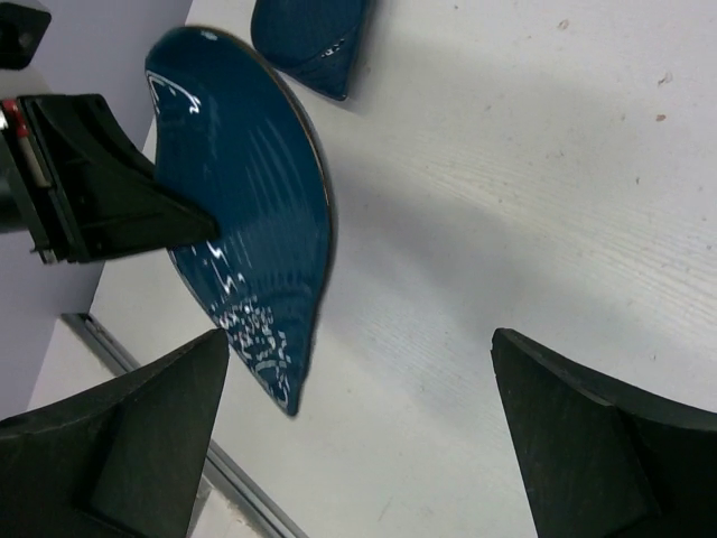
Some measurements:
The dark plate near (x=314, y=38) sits 43.1 cm from the camera.
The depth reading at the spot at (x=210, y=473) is 51.6 cm.
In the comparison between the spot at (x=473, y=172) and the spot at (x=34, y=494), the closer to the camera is the spot at (x=34, y=494).
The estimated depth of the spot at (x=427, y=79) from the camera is 40.5 cm.
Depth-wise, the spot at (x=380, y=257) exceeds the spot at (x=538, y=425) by 31.2 cm.
